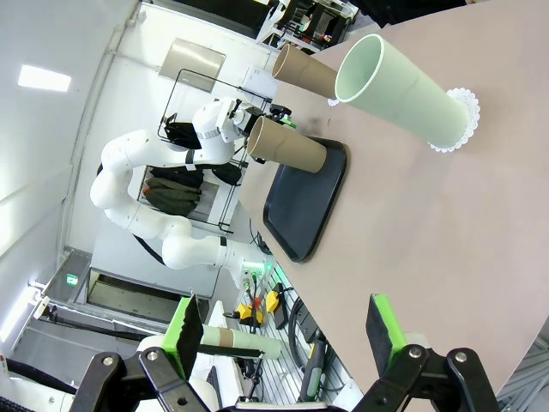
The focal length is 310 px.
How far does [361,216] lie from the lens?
0.497m

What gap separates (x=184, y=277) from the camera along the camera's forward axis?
4.600 meters

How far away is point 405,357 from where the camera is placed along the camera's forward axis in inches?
3.55

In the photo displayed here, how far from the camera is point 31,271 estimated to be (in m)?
2.912

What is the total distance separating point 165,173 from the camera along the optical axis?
156.44 inches

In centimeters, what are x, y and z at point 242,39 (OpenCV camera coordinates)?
(-47.1, -250.6, 396.9)

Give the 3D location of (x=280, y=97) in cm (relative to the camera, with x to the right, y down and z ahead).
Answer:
(2.1, -43.7, 111.4)

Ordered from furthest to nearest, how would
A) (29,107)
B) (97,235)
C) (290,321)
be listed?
(97,235) → (29,107) → (290,321)

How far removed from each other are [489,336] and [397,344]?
0.231 meters

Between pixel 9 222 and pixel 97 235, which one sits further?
pixel 97 235

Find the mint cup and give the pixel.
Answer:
[403,87]

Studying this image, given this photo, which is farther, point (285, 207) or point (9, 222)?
point (9, 222)

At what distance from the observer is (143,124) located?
394.4 cm

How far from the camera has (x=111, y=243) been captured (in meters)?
4.161

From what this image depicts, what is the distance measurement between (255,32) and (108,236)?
371.2 centimetres

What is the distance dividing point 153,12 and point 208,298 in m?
4.440

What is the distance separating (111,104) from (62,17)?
1911 millimetres

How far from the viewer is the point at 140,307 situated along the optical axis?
4993 mm
